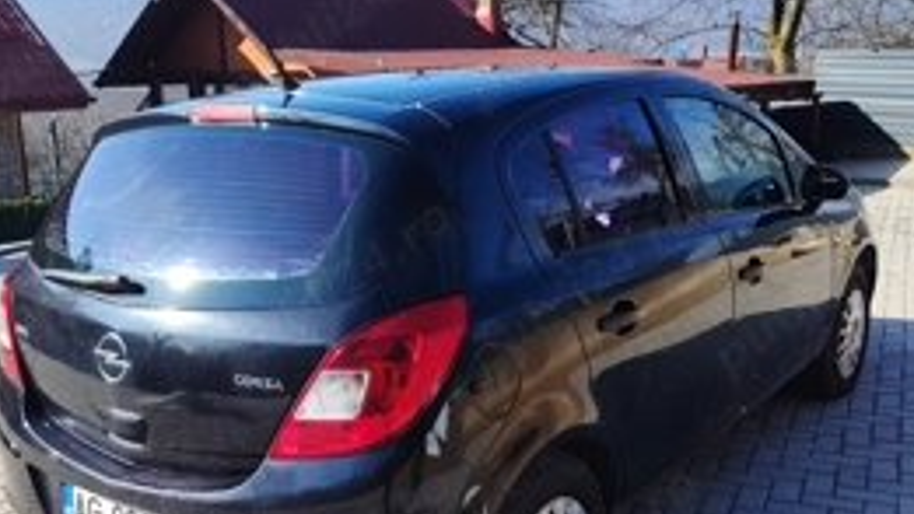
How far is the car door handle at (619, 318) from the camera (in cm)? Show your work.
Edge pixels: (596, 321), (638, 321)
True span ~ 10.1 cm
Span in pixels = 638 - 596 = 42 px
Focal length ~ 970 px
Depth = focal length * true span / span in pixels = 970 * 10.1 / 42 = 233.3 cm
